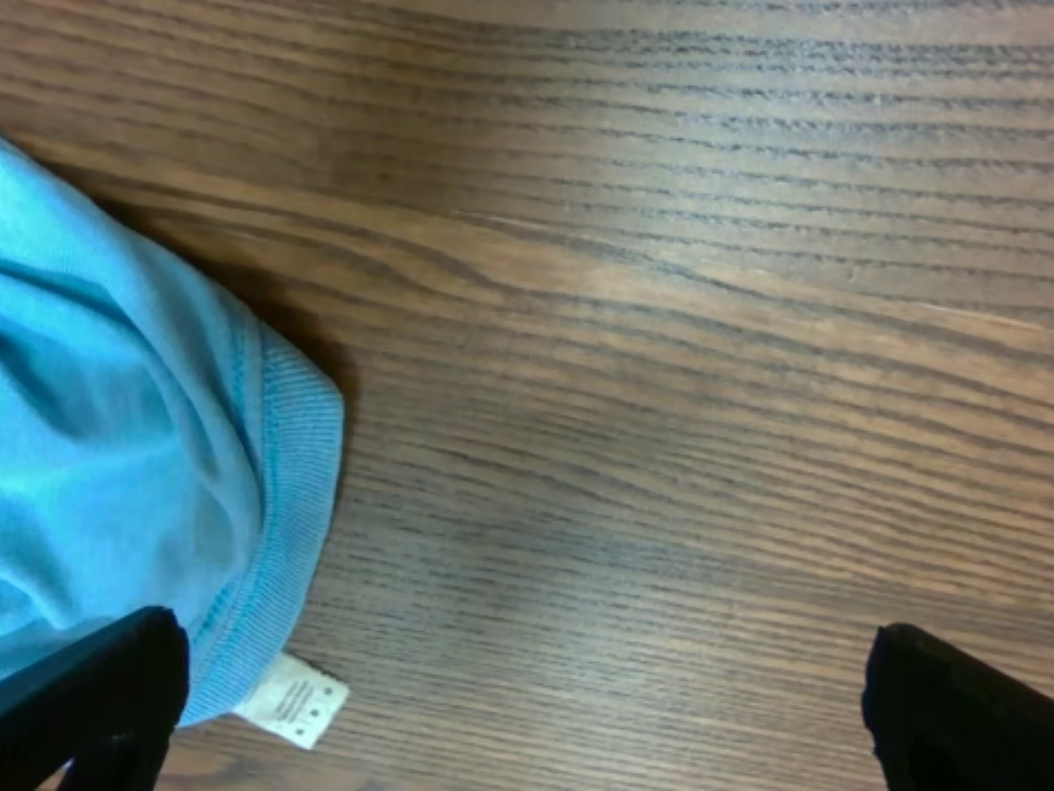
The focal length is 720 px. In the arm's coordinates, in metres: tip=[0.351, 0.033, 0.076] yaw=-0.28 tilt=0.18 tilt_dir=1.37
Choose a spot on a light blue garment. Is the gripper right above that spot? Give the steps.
Light blue garment: at (86, 427)
Spot straight below the gripper: (531, 441)
Gap right in the picture ≈ -0.104 m
Gap up in the picture ≈ 0.006 m
Picture right, in the arm's axes = (cos(yaw), sin(yaw)) = (cos(-0.28), sin(-0.28)) = (0.961, -0.276)
Picture up, in the arm's axes = (-sin(yaw), cos(yaw)) = (0.276, 0.961)
Move = gap right × picture right + gap up × picture up = -0.104 × (0.961, -0.276) + 0.006 × (0.276, 0.961) = (-0.098, 0.034) m
Target = tip + move = (0.351, 0.033) + (-0.098, 0.034) = (0.253, 0.067) m
Distance to move = √((-0.098)² + 0.034²) = 0.104 m
Lined up (within 0.02 m)? 0.104 ≥ 0.02, so no
